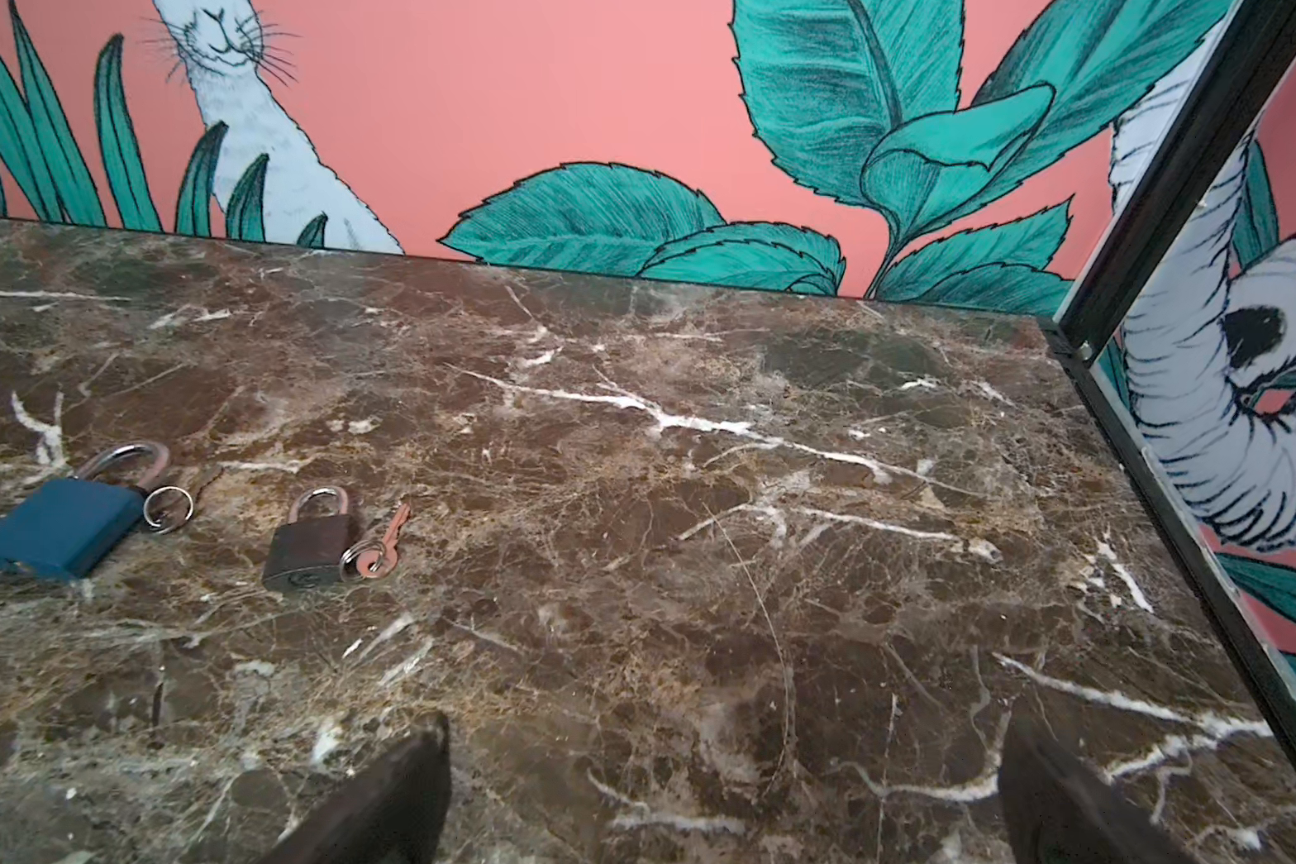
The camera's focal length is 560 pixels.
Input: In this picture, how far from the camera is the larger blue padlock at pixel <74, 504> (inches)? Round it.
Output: about 10 inches
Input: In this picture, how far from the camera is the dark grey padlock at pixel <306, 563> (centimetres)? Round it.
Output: about 24 centimetres
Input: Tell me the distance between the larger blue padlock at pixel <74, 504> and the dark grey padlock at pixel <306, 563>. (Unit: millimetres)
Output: about 115 millimetres
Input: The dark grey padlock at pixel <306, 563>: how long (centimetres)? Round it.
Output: about 5 centimetres
